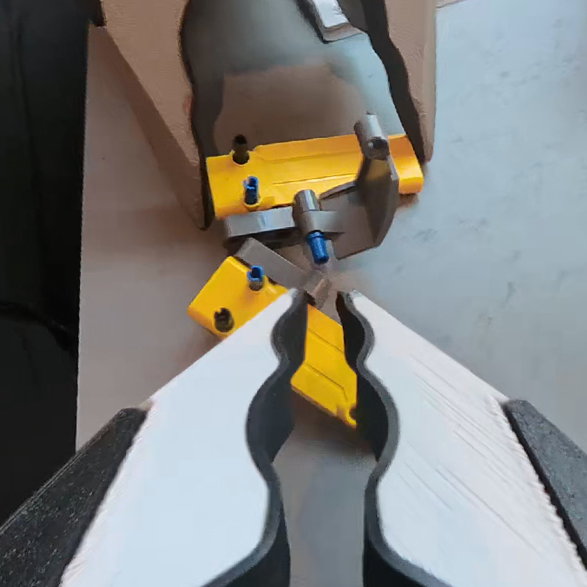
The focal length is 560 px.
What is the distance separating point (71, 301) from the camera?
0.387 metres

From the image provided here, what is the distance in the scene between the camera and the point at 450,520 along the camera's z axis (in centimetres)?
7.1

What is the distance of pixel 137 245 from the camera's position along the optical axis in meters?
0.204

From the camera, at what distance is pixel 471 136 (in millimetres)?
214

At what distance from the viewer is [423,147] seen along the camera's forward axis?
0.656 ft
